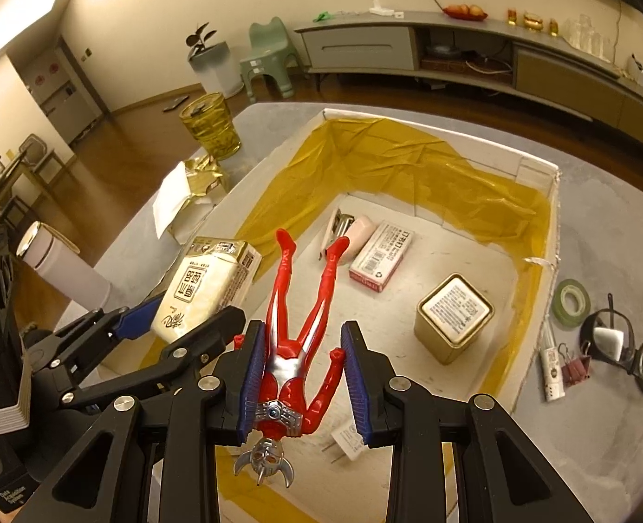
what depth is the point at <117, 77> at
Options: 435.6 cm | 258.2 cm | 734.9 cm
258.2 cm
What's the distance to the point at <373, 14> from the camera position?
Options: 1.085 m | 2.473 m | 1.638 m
1.085 m
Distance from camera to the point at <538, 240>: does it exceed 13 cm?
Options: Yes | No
Yes
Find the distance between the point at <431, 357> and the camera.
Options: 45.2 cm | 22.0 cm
22.0 cm
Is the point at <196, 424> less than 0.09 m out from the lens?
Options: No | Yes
Yes
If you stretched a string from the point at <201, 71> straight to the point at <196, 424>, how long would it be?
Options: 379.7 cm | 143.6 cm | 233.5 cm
233.5 cm
